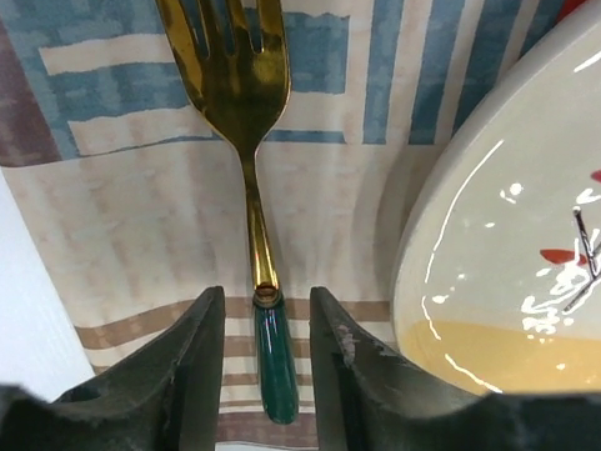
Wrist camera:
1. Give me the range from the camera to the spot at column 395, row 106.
11.3 cm
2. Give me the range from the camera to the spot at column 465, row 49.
10.4 cm
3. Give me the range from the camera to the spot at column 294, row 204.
13.3 cm
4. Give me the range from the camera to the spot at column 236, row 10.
9.6 cm
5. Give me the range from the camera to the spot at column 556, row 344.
16.5 cm
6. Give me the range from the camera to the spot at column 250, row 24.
9.8 cm
